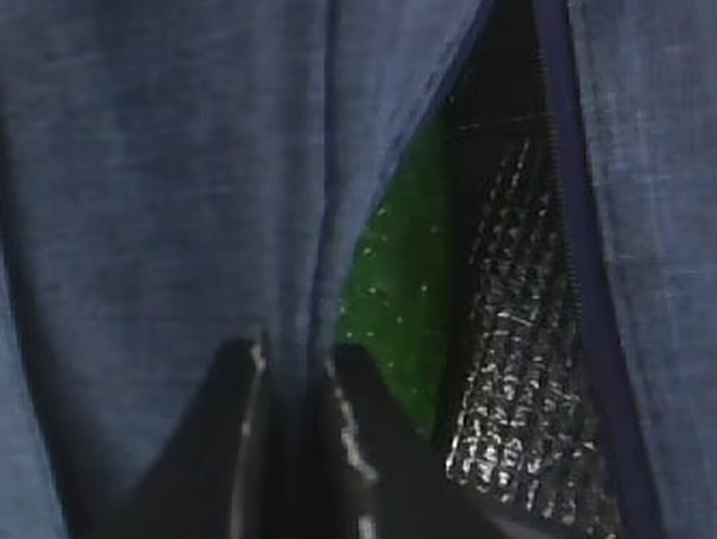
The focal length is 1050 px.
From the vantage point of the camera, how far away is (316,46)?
0.106 meters

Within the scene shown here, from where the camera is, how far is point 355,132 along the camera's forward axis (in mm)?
108

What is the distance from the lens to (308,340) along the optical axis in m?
0.111

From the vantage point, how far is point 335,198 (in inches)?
4.29

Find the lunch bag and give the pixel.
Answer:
(125, 93)

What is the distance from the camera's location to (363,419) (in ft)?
0.351

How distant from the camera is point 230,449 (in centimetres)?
10.0

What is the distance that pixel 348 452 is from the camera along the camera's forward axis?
9.9cm

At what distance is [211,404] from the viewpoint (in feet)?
0.355
